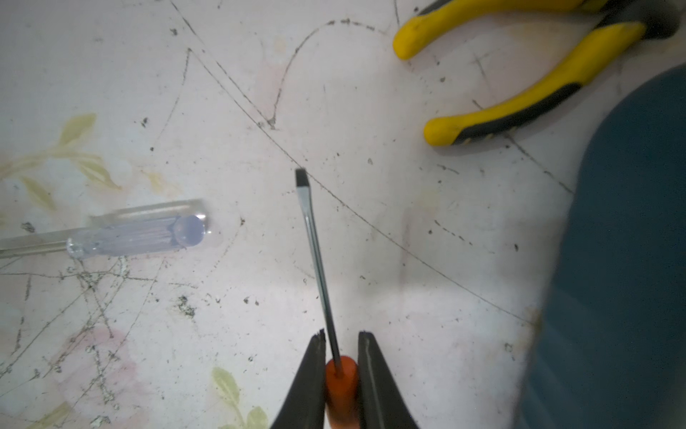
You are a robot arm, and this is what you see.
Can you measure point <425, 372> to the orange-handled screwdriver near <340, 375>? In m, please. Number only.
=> 0.086
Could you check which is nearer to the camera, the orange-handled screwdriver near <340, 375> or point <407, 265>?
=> orange-handled screwdriver near <340, 375>
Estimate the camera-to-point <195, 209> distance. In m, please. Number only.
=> 0.136
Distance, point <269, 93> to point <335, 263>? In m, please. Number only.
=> 0.090
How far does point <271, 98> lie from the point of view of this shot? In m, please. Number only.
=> 0.125
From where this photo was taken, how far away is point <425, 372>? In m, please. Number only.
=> 0.132
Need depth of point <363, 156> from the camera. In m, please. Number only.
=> 0.123
